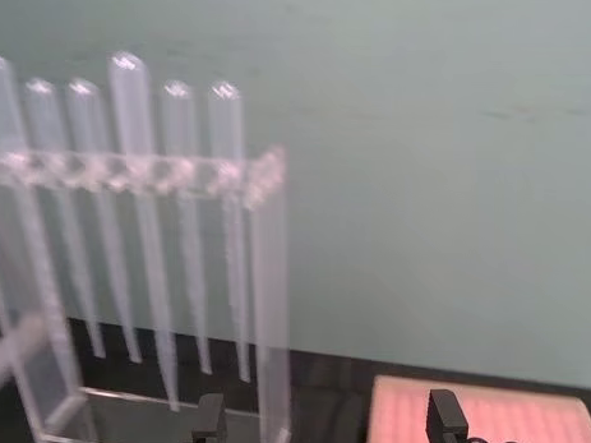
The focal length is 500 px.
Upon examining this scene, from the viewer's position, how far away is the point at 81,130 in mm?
238

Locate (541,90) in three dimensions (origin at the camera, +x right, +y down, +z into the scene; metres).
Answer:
(0.267, -0.142, 0.552)

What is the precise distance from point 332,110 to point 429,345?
0.370m

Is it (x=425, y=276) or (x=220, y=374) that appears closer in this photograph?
(x=220, y=374)

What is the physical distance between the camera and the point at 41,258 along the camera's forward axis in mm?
279

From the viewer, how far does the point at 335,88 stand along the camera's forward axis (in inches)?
23.54

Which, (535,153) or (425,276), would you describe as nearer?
(535,153)

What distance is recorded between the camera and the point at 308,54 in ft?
1.926

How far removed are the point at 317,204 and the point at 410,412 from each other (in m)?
0.421

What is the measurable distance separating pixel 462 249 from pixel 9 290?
534 mm

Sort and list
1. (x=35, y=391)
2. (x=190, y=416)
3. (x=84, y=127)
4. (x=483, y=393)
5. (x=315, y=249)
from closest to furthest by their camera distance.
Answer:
(x=84, y=127) < (x=483, y=393) < (x=35, y=391) < (x=190, y=416) < (x=315, y=249)

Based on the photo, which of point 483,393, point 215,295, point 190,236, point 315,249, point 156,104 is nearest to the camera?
point 190,236

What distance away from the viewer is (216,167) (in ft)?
0.782

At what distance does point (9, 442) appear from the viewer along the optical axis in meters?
0.313

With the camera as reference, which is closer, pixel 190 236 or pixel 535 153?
pixel 190 236

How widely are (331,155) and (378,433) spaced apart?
42.5 centimetres

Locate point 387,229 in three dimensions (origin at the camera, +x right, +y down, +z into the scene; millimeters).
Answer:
(120, 11, 661)

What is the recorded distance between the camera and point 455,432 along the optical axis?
0.145 metres

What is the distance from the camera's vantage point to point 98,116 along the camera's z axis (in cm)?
23.9

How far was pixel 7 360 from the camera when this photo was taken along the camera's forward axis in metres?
0.372

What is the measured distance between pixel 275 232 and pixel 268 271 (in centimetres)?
2.0

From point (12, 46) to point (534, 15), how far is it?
25.15 inches

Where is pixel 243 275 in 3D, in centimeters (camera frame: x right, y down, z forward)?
(-2.8, 2.9, 26.6)
